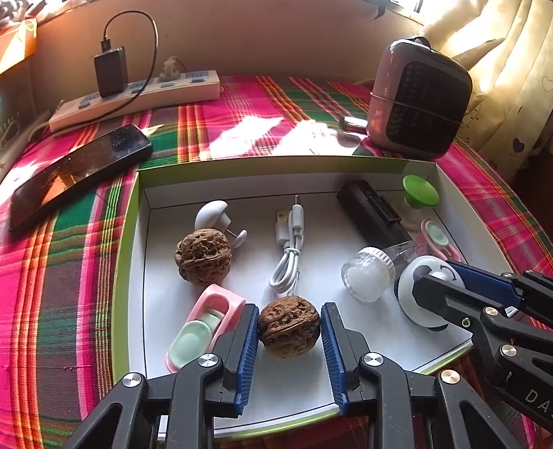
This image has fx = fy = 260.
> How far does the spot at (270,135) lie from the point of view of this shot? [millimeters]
Maybe 252 millimeters.
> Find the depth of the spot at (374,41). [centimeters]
Estimated at 41.1 centimeters.
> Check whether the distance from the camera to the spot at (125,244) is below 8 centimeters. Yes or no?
no
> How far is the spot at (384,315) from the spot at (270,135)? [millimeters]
Close to 197 millimeters.
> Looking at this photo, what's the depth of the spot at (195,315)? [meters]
The depth is 0.103 meters.
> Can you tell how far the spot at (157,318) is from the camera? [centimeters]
11.9 centimeters from the camera.
